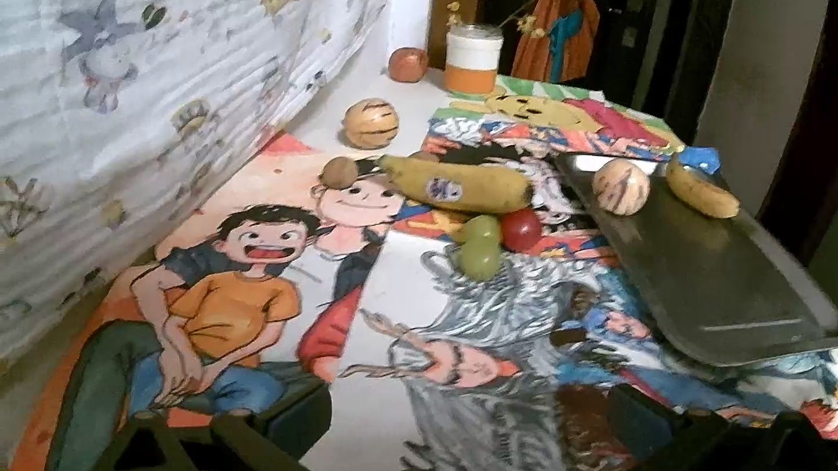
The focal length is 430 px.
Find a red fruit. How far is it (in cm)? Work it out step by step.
Location: (520, 227)
Endpoints: (519, 210), (524, 251)
Size in the image = sqrt((524 - 519)^2 + (251 - 210)^2) = 41 px
Physical size: about 2.9 cm
Distance = focal length * physical size / size in the image = 430 * 2.9 / 41 = 30.4 cm
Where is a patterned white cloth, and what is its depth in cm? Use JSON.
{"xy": [172, 20], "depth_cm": 16.8}
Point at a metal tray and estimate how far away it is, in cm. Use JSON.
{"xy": [726, 295], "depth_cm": 30.1}
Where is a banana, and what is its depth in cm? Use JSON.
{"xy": [707, 198], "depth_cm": 39.0}
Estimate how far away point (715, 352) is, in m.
0.243
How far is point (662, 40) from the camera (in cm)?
208.4
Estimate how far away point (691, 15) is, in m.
1.882
